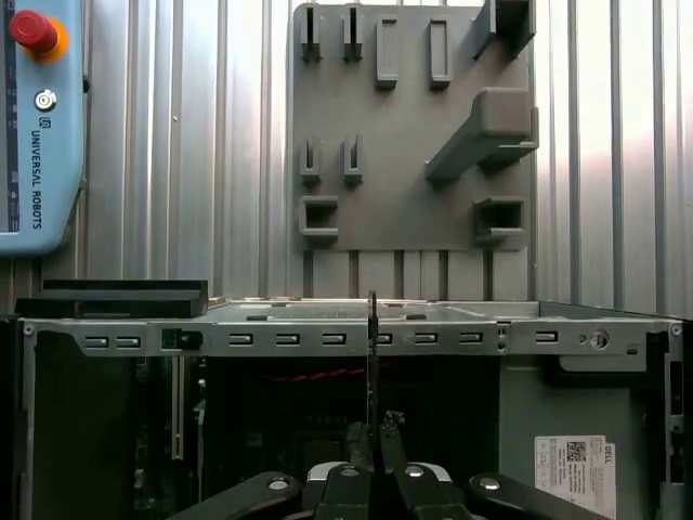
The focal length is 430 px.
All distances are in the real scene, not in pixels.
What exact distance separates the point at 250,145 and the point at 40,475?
27.5 cm

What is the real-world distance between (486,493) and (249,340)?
0.13 m

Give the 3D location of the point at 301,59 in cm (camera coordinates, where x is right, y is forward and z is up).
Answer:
(-3.8, 37.3, 18.1)

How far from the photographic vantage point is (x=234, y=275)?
1.220 feet

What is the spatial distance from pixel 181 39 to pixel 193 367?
28.5 cm

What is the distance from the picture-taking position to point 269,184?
1.228ft

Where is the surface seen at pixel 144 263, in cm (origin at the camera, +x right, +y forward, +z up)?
(-17.4, 37.1, 0.2)

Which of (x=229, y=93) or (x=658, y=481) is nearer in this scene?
(x=658, y=481)

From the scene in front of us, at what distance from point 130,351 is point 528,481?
21.0cm

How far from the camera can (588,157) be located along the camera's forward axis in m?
0.38

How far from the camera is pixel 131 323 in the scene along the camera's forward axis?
0.662 ft

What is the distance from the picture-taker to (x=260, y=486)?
0.10 m

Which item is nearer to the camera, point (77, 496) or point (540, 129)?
point (77, 496)

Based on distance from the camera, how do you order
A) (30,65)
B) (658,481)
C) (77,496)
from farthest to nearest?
(30,65), (77,496), (658,481)

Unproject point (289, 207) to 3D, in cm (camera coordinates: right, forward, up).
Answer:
(-4.8, 37.4, 5.1)

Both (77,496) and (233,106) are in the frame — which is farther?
(233,106)

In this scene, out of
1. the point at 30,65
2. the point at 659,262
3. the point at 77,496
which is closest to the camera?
the point at 77,496

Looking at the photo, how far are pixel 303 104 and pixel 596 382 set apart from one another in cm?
30.2

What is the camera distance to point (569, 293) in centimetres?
37.9

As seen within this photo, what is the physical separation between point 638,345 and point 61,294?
30.0 centimetres

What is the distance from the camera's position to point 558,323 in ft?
0.69

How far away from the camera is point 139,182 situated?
0.37 m

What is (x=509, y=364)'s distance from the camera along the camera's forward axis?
221 mm
